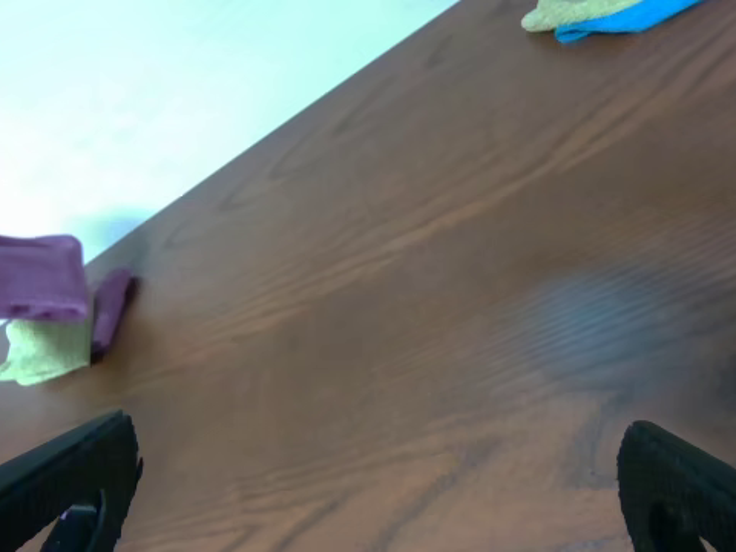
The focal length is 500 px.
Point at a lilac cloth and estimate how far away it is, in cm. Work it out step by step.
Position in the image: (29, 273)
Opposite edges: (8, 317), (9, 237)
Apparent span = √((9 - 8)² + (317 - 237)²) = 80 px
True span ≈ 9.5 cm
Distance from the camera = focal length · true span / apparent span = 500 · 9.5 / 80 = 59.4 cm
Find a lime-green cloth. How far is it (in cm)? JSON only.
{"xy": [49, 344], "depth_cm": 62.8}
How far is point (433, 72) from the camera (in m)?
0.561
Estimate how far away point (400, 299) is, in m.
0.411
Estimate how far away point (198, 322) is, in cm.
56.4
